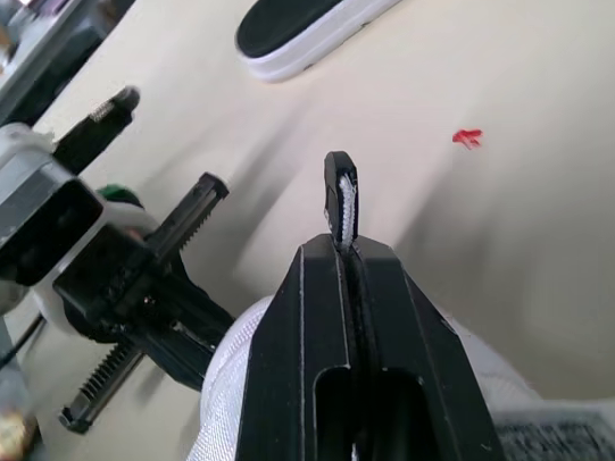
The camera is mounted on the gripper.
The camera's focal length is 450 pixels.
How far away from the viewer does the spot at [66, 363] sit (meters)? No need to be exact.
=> 0.28 meters
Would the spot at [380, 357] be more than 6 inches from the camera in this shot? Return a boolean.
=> false
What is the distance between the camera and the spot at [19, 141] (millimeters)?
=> 141 millimeters
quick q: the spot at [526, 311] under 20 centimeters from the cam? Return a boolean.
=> true
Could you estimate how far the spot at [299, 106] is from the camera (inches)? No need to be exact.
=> 10 inches
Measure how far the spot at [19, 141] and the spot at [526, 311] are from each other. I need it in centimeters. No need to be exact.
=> 17 centimeters
